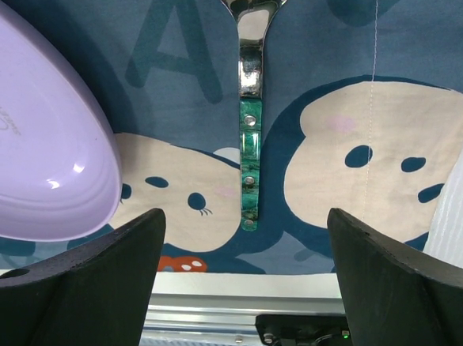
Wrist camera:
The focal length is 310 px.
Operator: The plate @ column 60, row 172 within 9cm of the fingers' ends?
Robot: no
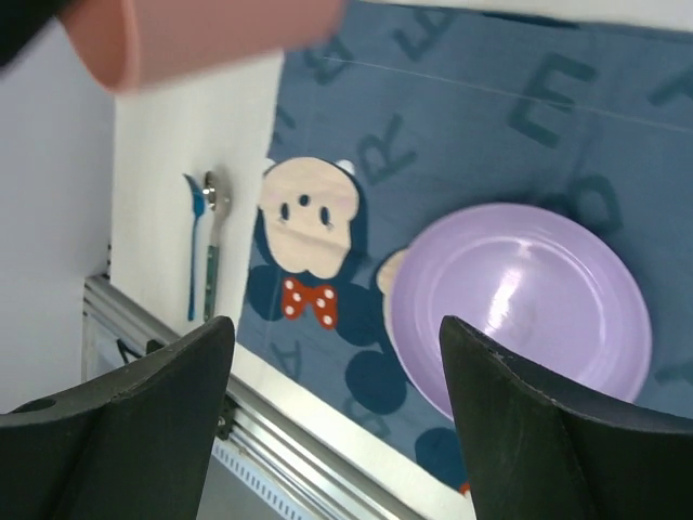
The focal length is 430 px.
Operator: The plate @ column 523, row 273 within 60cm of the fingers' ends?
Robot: yes
